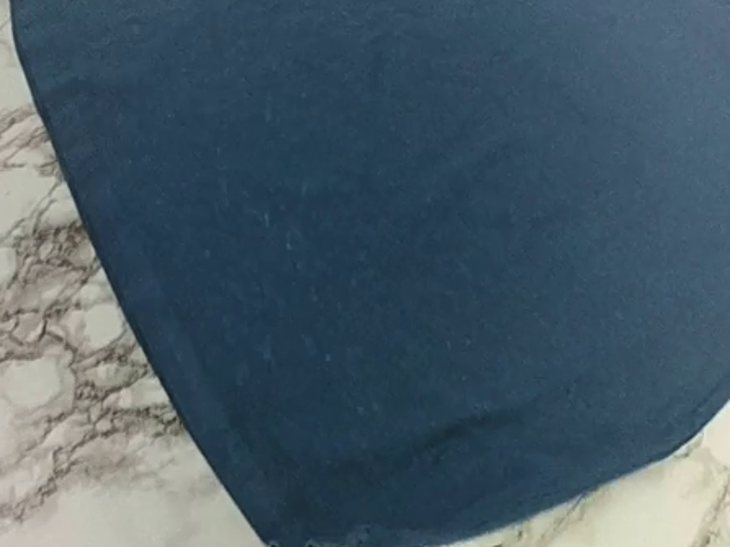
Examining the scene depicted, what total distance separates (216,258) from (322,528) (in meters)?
0.13

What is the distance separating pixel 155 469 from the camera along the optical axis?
0.22 m

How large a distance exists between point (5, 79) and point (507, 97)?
32.2 cm

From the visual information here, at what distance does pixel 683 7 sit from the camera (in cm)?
40.6

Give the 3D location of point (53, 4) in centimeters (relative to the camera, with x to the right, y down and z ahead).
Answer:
(-22.5, -19.0, 32.0)

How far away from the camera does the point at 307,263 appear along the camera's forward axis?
26.3 cm

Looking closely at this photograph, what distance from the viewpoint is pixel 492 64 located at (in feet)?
1.09

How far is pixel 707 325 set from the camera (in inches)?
10.89

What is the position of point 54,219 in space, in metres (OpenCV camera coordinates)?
(-0.164, -0.029, 0.259)

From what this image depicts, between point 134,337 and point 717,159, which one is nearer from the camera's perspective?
point 134,337

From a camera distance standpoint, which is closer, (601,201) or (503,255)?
(503,255)

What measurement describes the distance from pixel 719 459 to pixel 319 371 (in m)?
0.22

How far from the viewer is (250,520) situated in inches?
8.48

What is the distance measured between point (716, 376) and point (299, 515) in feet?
0.78

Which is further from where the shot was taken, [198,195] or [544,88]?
[544,88]

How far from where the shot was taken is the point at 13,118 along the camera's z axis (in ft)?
0.92

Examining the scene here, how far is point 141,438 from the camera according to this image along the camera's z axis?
0.22 m

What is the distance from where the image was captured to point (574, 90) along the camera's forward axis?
33.5cm

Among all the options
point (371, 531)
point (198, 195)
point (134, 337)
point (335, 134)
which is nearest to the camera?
point (371, 531)

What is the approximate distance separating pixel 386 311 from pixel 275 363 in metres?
0.06

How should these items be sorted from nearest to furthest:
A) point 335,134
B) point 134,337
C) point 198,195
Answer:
point 134,337, point 198,195, point 335,134

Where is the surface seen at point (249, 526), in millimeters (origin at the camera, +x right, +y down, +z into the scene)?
(-51, 107, 215)

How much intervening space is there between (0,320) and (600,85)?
1.277 ft
